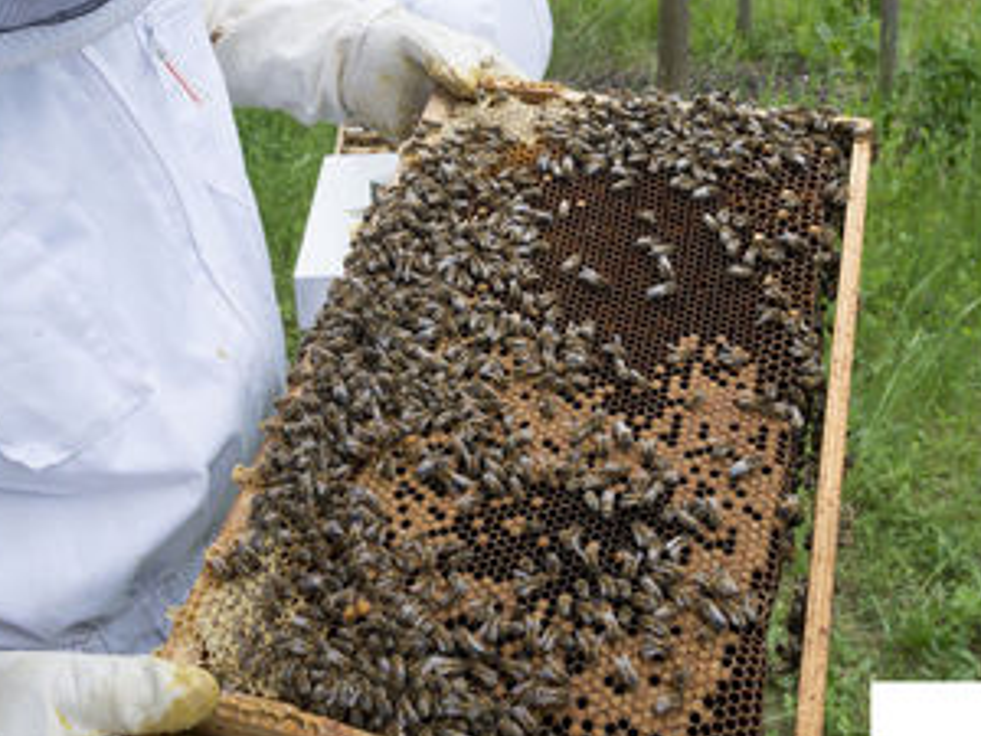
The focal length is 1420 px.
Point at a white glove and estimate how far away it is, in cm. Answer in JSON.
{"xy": [335, 50], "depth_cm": 104.3}
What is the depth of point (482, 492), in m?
0.77
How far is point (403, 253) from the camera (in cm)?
88.7
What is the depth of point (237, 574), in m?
0.74
